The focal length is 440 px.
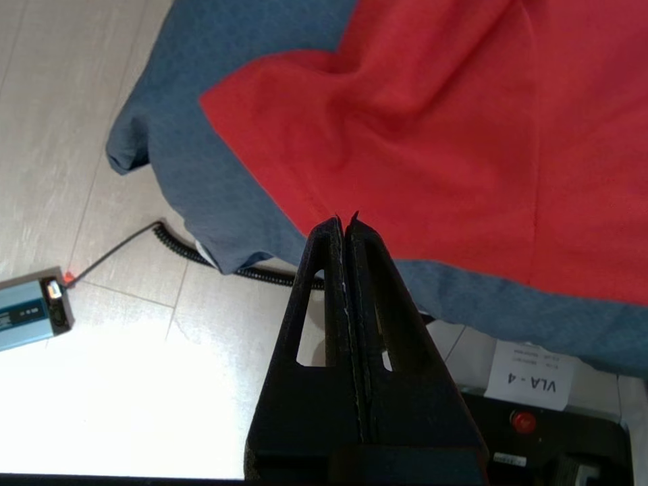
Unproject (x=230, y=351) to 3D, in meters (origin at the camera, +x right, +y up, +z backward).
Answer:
(-0.171, -0.198, -0.791)

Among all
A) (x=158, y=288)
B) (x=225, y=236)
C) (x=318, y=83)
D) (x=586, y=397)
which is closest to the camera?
(x=318, y=83)

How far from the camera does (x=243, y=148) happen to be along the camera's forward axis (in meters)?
0.211

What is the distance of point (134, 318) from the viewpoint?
2.547 feet

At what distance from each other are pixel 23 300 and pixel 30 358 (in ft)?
0.386

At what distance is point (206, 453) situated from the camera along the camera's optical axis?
789mm

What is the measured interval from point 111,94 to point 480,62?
29.77 inches

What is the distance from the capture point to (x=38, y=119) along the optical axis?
769 mm

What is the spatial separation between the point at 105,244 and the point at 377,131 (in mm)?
710

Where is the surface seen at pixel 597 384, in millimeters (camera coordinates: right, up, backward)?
(348, -181, -568)

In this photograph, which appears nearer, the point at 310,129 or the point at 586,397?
the point at 310,129

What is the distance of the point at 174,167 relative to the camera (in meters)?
0.255

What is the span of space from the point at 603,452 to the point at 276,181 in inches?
23.59

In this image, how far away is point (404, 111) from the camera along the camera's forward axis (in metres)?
0.203

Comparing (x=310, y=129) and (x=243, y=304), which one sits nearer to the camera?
(x=310, y=129)

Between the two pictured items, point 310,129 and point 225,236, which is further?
point 225,236

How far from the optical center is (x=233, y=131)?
20.8cm

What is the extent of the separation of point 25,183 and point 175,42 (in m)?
0.718

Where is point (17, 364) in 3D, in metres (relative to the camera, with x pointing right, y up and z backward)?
(-0.557, -0.221, -0.762)

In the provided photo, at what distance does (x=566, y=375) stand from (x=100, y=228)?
764 mm

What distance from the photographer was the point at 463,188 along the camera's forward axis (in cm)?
21.7

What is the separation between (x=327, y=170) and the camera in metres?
0.211

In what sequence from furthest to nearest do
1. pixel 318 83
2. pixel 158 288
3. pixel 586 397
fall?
1. pixel 158 288
2. pixel 586 397
3. pixel 318 83
